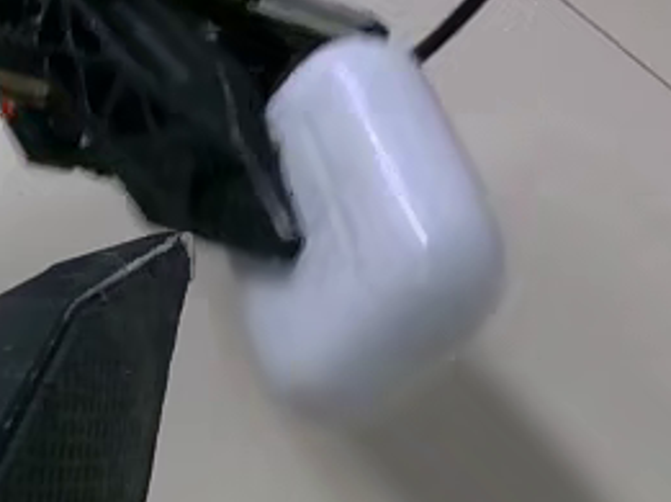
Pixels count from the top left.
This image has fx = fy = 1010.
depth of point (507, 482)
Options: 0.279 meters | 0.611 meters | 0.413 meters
0.279 meters
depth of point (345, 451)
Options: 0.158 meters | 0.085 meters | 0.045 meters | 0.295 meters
0.295 meters
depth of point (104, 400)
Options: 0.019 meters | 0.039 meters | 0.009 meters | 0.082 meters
0.082 meters
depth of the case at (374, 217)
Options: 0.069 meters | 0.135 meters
0.135 meters
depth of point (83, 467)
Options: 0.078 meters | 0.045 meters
0.078 meters
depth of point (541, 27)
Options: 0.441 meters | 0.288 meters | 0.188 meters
0.441 meters
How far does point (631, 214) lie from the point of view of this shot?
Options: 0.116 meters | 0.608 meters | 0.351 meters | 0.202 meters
0.351 meters
